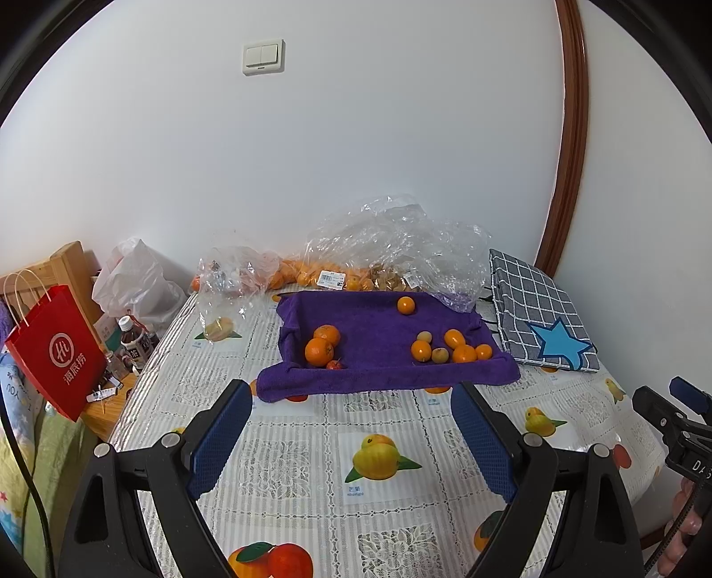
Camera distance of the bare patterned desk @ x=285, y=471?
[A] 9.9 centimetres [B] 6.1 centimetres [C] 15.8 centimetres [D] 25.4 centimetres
D
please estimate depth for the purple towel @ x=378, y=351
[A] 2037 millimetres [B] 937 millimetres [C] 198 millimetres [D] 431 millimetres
D
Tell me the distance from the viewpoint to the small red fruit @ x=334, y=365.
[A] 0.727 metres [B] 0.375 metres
B
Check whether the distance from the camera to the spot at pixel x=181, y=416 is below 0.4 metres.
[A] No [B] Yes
B
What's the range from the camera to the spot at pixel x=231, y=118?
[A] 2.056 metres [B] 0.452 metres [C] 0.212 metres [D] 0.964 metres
B
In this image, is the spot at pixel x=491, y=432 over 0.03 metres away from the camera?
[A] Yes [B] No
A
